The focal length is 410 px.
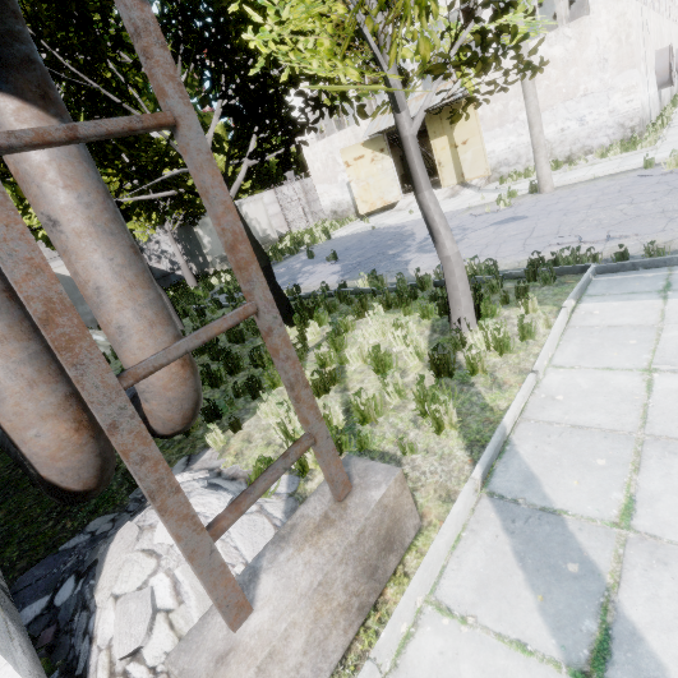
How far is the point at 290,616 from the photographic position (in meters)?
2.40

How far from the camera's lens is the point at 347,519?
2.89m

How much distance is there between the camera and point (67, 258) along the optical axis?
3410mm

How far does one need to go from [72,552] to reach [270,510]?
2463mm

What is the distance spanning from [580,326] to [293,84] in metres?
6.79

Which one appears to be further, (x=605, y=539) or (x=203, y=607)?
(x=203, y=607)

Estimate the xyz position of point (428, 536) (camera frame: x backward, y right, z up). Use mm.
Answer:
(-3251, 705, -1539)

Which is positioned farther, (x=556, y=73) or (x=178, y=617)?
(x=556, y=73)

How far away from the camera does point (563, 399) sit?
4.11 metres

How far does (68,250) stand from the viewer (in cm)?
337

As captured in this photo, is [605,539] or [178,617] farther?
[178,617]

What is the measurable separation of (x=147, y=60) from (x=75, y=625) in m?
4.24

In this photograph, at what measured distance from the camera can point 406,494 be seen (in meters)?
3.20

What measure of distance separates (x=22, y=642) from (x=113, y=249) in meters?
3.20

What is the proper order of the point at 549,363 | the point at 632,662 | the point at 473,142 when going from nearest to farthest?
the point at 632,662 < the point at 549,363 < the point at 473,142

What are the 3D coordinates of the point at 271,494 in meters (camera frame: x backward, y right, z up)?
(-4.30, -0.69, -1.59)

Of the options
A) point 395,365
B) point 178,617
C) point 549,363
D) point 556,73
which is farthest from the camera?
point 556,73

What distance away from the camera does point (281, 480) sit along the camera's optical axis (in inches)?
178

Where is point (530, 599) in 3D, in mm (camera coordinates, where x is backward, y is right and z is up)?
(-2589, 1197, -1615)

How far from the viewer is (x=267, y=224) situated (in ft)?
86.0

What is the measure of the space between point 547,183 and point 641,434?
42.1 feet

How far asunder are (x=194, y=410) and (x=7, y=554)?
3204mm

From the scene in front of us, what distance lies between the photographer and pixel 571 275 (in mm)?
6792
